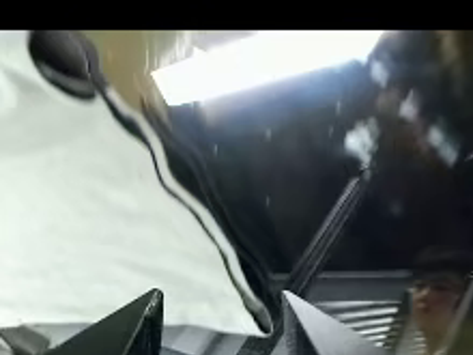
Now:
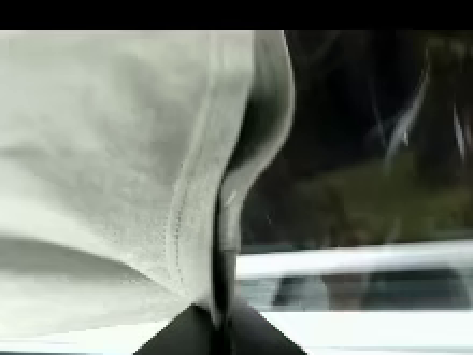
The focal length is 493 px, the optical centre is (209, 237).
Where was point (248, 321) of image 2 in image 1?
on the gripper
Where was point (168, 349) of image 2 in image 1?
on the gripper
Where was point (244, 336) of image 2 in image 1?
on the gripper
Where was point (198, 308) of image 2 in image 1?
on the gripper
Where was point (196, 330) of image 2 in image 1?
on the gripper
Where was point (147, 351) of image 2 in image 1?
on the gripper
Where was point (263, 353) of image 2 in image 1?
on the gripper
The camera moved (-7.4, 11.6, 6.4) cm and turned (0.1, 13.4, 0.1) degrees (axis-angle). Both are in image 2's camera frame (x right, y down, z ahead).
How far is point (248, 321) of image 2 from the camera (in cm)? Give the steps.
Match in image 1: it moves with the camera, so can't triangulate
Estimated depth ≈ 13.5 cm
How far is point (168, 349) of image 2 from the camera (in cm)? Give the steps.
Match in image 1: it moves with the camera, so can't triangulate
Estimated depth ≈ 11.7 cm
